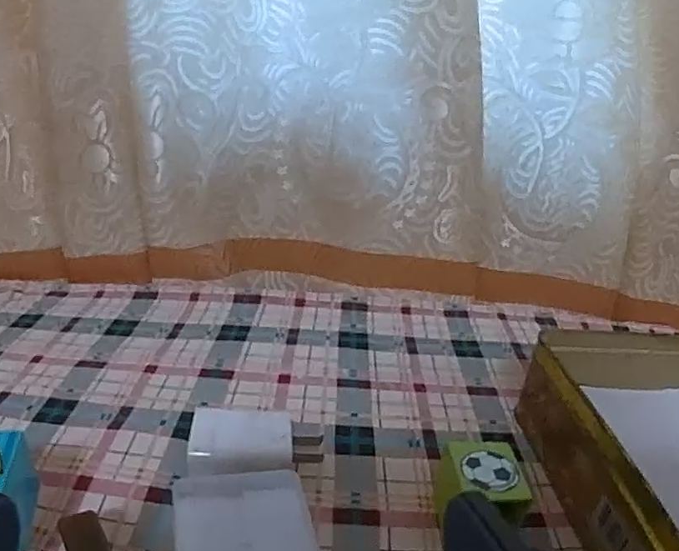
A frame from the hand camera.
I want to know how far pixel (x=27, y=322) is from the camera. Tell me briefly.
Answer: By my estimate, pixel (x=27, y=322) is 34.2 centimeters from the camera.
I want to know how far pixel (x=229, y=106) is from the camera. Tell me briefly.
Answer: Along the camera's viewing axis, pixel (x=229, y=106) is 38.7 centimeters out.
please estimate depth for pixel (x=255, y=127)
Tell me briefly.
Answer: In camera coordinates, pixel (x=255, y=127) has a depth of 40.4 centimeters.
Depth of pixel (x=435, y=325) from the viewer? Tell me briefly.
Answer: The depth of pixel (x=435, y=325) is 39.7 centimeters.
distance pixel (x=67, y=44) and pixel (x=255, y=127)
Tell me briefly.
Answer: The Euclidean distance from pixel (x=67, y=44) to pixel (x=255, y=127) measures 16.7 centimeters.
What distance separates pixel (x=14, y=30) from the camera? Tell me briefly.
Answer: Along the camera's viewing axis, pixel (x=14, y=30) is 33.6 centimeters out.
